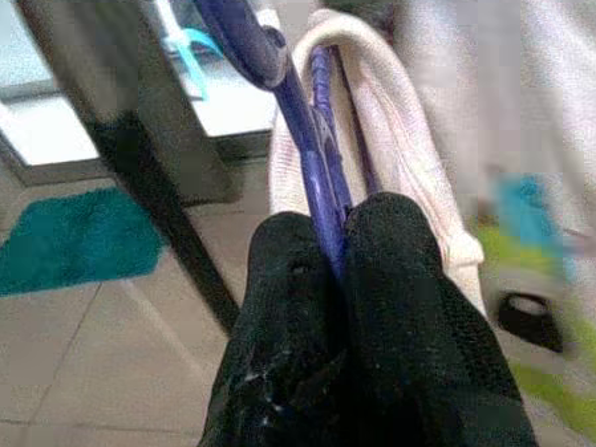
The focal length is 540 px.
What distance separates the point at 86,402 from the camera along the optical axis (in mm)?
931

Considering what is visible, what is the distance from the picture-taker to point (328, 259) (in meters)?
0.08

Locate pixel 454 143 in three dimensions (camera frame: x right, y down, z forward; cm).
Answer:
(9.5, -4.8, 32.2)

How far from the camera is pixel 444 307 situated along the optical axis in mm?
67

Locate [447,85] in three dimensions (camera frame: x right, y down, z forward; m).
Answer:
(0.088, -0.081, 0.309)

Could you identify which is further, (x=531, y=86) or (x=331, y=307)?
(x=531, y=86)

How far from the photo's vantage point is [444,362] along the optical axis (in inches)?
2.40

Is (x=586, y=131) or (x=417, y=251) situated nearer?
(x=417, y=251)

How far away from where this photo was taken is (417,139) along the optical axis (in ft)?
0.51

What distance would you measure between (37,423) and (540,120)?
36.62 inches

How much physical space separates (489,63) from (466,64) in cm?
1.7

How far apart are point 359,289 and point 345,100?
87mm

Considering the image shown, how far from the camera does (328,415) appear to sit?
6.2 cm

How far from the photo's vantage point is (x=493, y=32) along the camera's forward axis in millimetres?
270

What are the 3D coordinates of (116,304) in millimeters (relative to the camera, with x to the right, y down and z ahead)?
(-348, 154, 1055)

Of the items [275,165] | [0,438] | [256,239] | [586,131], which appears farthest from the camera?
[0,438]

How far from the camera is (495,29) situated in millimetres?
269

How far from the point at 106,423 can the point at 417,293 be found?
954mm

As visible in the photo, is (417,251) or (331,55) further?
(331,55)

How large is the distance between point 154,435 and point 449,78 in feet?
2.58

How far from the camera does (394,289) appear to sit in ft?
0.23

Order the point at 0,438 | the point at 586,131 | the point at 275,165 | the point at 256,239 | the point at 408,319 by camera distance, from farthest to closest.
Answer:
1. the point at 0,438
2. the point at 586,131
3. the point at 275,165
4. the point at 256,239
5. the point at 408,319

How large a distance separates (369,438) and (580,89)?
0.23 meters
